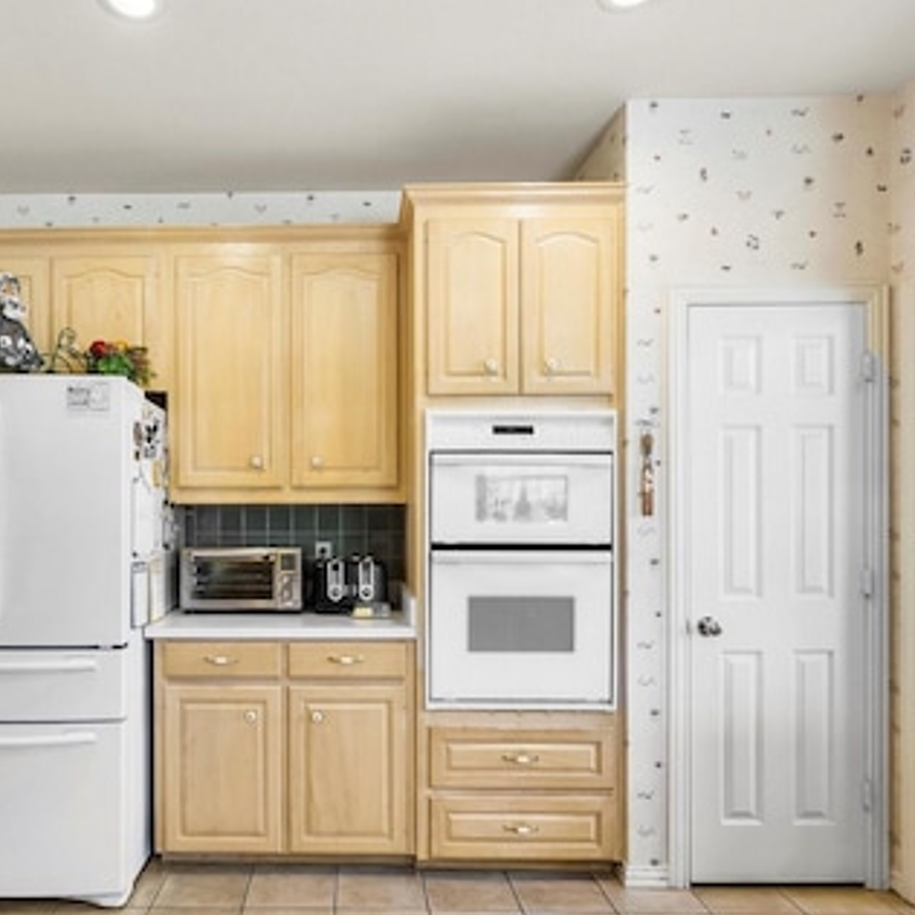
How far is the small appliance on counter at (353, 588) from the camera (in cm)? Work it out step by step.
Edges: (308, 582), (388, 582)
Real size ≈ 34.0 cm
Size in the image = 388 - 308 = 80 px
Focal length ≈ 850 px
Distance = focal length · real size / size in the image = 850 · 34.0 / 80 = 361.2 cm
